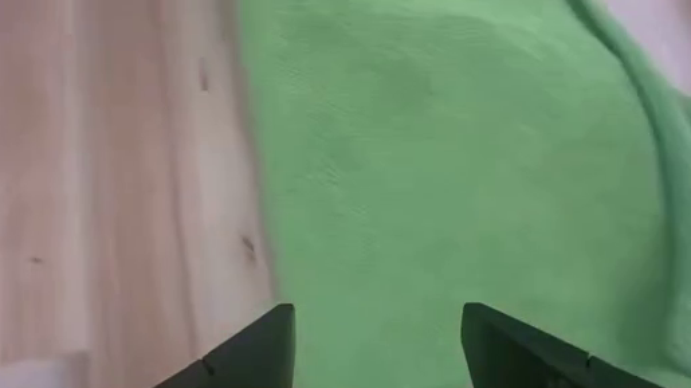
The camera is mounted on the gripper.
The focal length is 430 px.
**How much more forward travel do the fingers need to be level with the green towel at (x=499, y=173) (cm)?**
9.2

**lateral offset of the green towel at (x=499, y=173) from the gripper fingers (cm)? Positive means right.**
6.0

